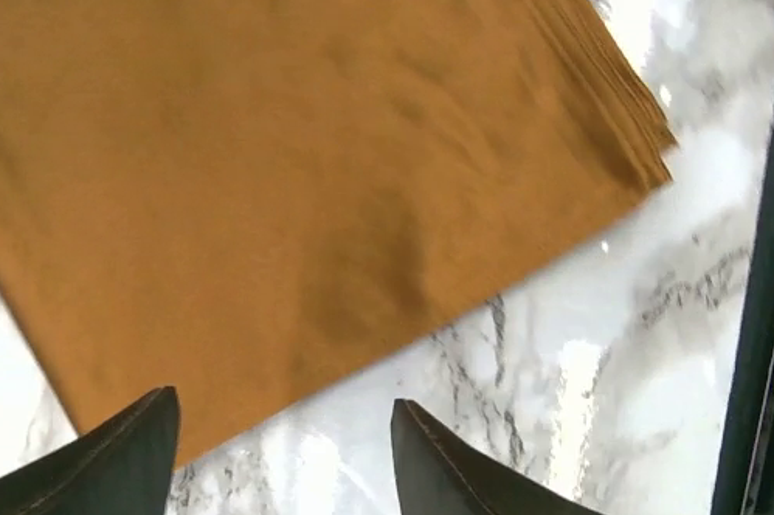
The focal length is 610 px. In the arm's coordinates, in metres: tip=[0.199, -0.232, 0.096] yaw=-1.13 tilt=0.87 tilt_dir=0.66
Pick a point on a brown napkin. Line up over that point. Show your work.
Brown napkin: at (230, 176)
Going straight down, the gripper lands at: (340, 381)
Offset right in the image ≈ -0.043 m
Offset up in the image ≈ 0.078 m
Image right, in the arm's axes = (cos(yaw), sin(yaw)) = (cos(-1.13), sin(-1.13)) = (0.427, -0.904)
Image up, in the arm's axes = (-sin(yaw), cos(yaw)) = (0.904, 0.427)
Move = offset right × image right + offset up × image up = -0.043 × (0.427, -0.904) + 0.078 × (0.904, 0.427) = (0.052, 0.072) m
Target = tip + move = (0.199, -0.232) + (0.052, 0.072) = (0.251, -0.160) m
Distance to move = √(0.052² + 0.072²) = 0.089 m
Lined up already (within 0.02 m)? 0.089 ≥ 0.02, so no
